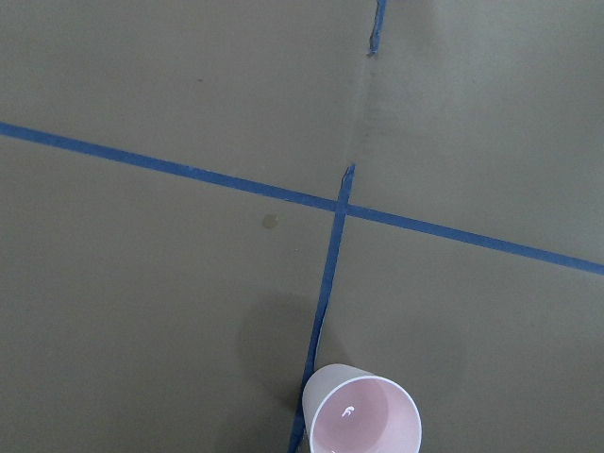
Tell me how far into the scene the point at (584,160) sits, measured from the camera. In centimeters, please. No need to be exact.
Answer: 44 cm
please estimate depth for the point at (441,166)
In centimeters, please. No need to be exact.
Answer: 41 cm
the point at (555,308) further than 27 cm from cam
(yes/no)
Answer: yes
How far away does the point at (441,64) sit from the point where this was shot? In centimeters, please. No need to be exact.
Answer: 42 cm
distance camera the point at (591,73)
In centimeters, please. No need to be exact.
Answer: 45 cm
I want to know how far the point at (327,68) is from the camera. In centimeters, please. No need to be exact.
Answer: 39 cm
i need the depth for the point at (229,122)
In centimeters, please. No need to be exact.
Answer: 37 cm
